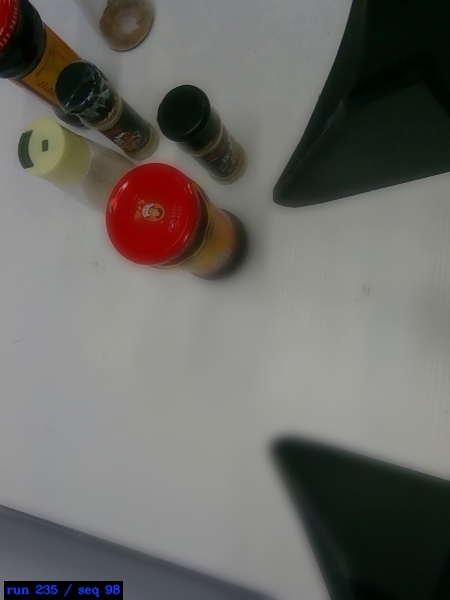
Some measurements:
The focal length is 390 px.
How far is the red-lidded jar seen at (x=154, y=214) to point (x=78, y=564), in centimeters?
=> 39.4
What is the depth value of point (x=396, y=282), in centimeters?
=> 32.1
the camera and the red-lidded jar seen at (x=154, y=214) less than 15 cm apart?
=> No
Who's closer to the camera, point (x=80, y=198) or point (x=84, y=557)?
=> point (x=80, y=198)
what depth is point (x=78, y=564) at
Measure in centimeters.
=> 41.3
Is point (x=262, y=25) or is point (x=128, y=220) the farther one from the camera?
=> point (x=262, y=25)
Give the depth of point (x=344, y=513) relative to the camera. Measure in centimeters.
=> 9.1
